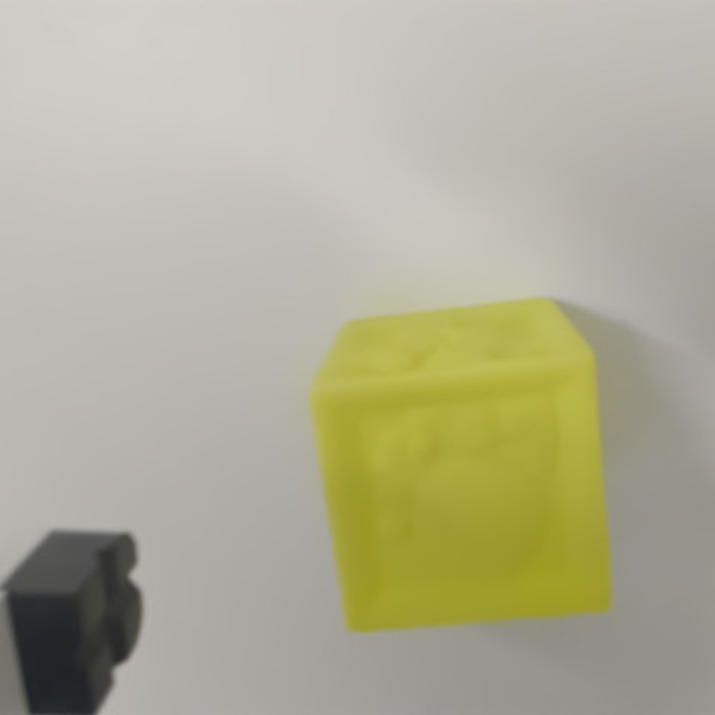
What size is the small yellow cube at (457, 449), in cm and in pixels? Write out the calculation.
Real span ≈ 7.1 cm
Edges: (447, 311), (471, 619)
Apparent span = √((471 - 447)² + (619 - 311)²) = 309 px
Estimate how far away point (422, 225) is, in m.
0.183
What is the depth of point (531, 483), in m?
0.149
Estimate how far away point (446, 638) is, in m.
0.213
